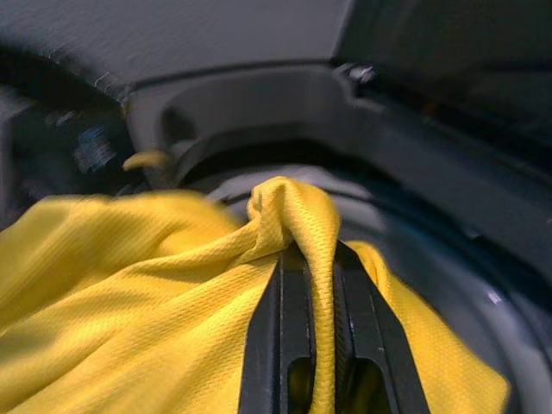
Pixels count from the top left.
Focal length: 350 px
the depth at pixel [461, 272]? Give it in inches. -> 15.2 in.
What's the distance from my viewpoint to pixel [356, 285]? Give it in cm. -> 8.0 cm.
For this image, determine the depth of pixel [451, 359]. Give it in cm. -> 9.9 cm.
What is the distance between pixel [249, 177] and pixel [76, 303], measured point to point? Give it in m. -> 0.333 m.
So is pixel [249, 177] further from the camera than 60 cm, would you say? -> Nope.
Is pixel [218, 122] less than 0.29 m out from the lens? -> Nope.
